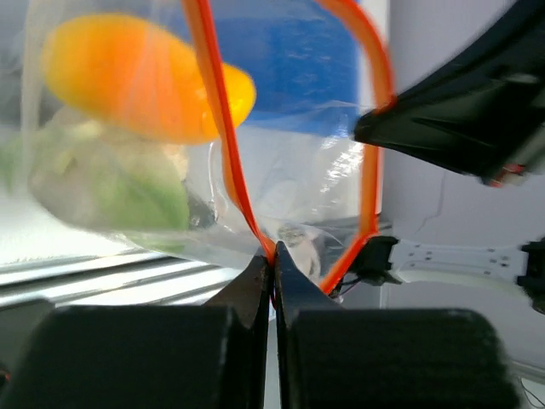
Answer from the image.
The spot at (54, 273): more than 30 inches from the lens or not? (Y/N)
N.
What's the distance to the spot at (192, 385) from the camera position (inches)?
Around 1 inch.
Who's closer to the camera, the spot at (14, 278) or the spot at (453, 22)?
The spot at (14, 278).
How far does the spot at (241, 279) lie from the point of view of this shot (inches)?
Around 4 inches.
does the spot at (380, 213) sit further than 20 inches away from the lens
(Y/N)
Y.
